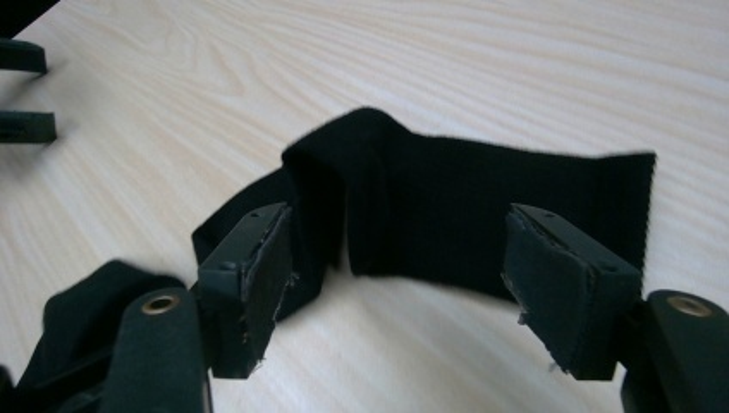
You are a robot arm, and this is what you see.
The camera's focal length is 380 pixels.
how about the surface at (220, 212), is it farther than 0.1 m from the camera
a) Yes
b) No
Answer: a
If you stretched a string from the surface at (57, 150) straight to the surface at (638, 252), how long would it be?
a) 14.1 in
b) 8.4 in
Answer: a
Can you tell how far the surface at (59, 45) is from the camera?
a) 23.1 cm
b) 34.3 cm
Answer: b
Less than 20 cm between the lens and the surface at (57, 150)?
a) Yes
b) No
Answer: b
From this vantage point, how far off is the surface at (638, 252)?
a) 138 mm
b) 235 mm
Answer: a
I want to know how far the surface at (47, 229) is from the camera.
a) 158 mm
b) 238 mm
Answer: b
